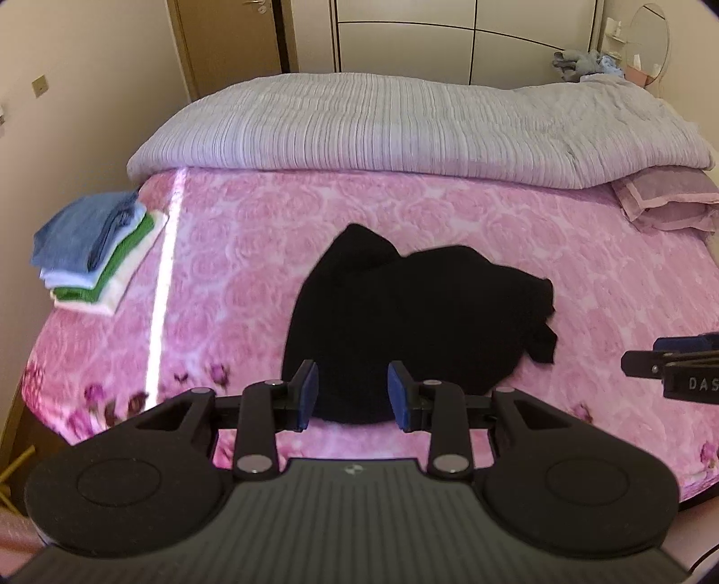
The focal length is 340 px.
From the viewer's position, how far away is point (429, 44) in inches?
64.03

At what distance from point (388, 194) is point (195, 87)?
2044 millimetres

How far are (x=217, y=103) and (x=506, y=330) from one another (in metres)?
1.10

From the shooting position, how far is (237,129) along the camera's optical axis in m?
0.85

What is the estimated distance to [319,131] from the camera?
2.746 ft

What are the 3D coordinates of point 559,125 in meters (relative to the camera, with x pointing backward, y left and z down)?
(-0.849, -0.686, -0.544)

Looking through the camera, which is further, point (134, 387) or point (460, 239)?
point (460, 239)

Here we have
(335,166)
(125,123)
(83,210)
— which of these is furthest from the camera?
(125,123)

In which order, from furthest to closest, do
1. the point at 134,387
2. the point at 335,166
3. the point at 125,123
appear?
the point at 125,123, the point at 335,166, the point at 134,387

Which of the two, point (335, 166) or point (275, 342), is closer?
point (275, 342)

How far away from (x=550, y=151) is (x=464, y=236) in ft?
1.36

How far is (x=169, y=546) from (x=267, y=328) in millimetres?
566

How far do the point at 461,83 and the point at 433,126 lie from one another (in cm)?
141.9

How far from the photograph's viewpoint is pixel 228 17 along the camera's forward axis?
1.44m

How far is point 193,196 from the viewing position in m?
0.85

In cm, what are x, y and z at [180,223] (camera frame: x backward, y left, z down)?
(-78.3, 44.8, -17.4)

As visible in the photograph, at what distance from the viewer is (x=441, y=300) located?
0.59 metres

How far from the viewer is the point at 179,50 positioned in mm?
1658

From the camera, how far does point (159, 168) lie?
2.938 ft

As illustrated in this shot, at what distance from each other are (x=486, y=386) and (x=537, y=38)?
2.19 metres

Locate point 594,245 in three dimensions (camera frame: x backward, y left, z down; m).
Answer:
(-0.688, -0.622, -0.115)

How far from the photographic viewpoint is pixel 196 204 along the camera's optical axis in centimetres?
82.8

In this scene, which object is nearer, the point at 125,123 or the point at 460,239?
the point at 460,239
